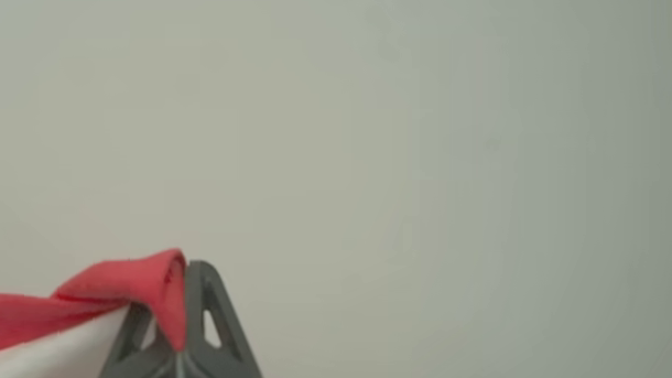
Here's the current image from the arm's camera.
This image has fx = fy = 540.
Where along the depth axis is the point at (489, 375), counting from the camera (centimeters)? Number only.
32.4

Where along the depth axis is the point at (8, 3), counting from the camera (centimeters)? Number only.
37.3

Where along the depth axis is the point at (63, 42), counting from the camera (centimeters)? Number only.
37.3

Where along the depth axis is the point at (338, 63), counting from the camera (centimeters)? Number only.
36.9

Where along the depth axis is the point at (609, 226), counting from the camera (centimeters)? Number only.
32.6

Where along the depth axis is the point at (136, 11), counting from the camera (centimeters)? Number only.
37.0

